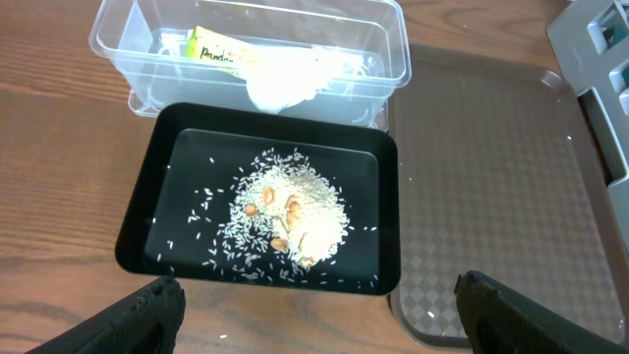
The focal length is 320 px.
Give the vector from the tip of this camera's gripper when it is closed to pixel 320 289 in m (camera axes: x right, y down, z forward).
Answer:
(0.005, 0.076, 0.216)

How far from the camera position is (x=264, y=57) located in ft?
1.304

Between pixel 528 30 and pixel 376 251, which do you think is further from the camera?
pixel 528 30

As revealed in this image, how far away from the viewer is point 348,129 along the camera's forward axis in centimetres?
37.8

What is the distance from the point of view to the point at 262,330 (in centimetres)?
31.3

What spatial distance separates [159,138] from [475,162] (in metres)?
0.390

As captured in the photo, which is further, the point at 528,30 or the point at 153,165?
the point at 528,30

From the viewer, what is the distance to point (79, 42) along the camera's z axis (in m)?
0.416

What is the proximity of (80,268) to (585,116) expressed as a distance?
0.689 metres

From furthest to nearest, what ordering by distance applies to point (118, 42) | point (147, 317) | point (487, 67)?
1. point (487, 67)
2. point (118, 42)
3. point (147, 317)

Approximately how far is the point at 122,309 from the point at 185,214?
0.293 metres

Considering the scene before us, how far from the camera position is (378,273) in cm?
34.8

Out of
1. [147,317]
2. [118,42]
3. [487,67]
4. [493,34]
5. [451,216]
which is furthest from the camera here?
[493,34]

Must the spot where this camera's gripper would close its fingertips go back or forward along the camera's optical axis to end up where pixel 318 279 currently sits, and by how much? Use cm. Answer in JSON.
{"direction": "forward", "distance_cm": 24.2}

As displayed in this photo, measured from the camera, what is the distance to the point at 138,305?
7.3cm

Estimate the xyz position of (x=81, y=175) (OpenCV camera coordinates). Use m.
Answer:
(-0.261, -0.002, 0.349)

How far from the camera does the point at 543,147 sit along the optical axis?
17.69 inches

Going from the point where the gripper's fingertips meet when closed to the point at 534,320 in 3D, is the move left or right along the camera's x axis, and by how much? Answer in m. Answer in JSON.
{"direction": "right", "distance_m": 0.045}

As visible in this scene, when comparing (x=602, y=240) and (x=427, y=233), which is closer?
(x=427, y=233)

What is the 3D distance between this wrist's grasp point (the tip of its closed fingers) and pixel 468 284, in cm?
4.4

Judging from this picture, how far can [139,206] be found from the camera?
0.316m

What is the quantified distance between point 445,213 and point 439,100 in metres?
0.170

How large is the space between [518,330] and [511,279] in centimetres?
35.8

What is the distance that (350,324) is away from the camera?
1.070 ft

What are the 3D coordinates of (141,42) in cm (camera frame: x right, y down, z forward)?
(-21.1, -16.1, 37.8)

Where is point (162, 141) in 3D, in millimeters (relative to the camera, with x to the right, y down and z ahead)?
(-171, -40, 351)

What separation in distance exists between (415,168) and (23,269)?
0.434m
